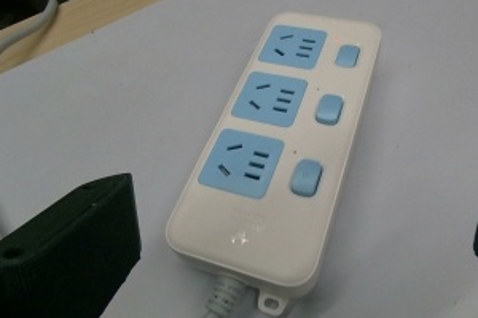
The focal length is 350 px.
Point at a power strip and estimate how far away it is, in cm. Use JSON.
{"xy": [279, 150], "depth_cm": 16.9}
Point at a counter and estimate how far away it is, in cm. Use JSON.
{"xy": [461, 86], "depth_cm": 21.6}
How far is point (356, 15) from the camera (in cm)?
25.6
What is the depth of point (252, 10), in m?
0.269
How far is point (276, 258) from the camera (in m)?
0.144
